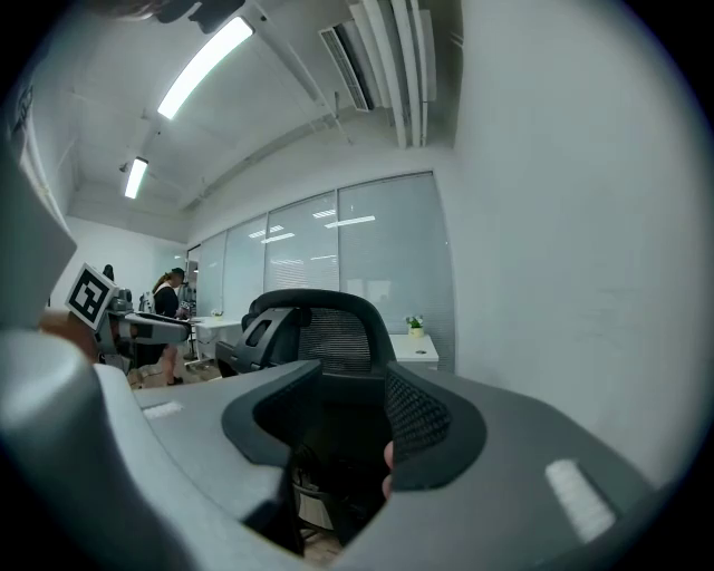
Q: Depth reading at point x=199, y=255?
A: 3.01 m
Q: Which one is farther, camera-wise: point x=345, y=178 or point x=230, y=166?
A: Point x=230, y=166
Q: How far away from the viewer does point x=311, y=176 sit?
A: 2.05 m
Q: Which one is closer up, point x=216, y=280 or point x=299, y=141?
A: Point x=299, y=141
Q: What's the camera depth reading for point x=214, y=364?
A: 2.36 m
